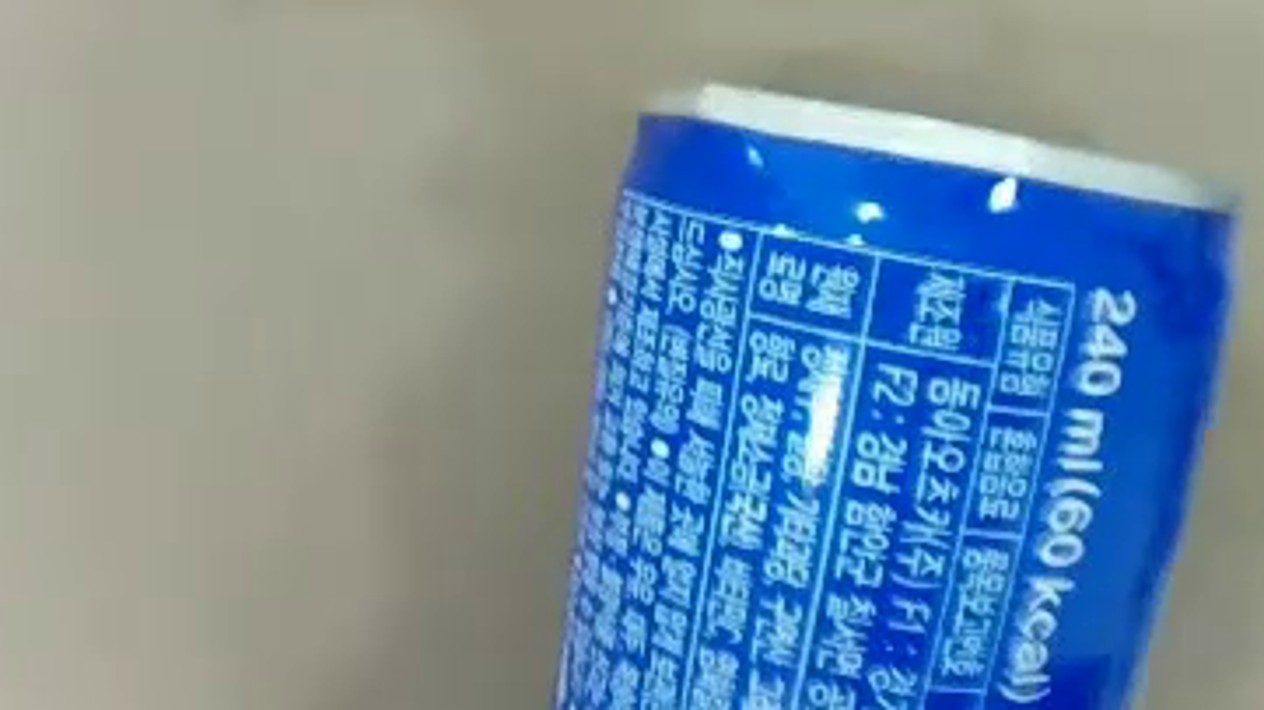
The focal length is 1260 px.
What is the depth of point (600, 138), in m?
0.137
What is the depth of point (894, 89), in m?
0.139
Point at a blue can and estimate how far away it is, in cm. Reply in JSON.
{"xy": [912, 351], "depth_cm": 8.3}
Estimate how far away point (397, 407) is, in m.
0.147
